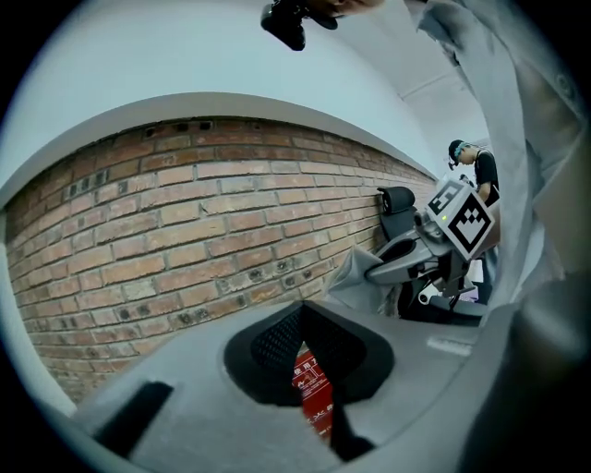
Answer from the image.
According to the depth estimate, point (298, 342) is 9.4 cm from the camera.
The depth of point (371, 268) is 20.2 cm.
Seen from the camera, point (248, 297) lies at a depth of 40.3 cm.
